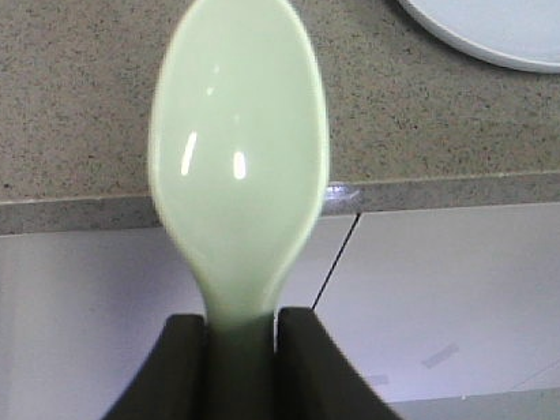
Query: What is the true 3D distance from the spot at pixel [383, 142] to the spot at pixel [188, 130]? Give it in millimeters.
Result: about 332 mm
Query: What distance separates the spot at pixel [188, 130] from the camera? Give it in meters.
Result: about 0.12 m
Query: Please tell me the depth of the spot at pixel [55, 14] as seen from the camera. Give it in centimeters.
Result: about 46 cm
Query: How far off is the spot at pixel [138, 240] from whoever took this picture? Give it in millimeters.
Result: about 463 mm
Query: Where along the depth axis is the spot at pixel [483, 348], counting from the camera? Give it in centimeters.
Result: about 85 cm
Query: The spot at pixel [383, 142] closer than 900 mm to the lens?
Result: yes
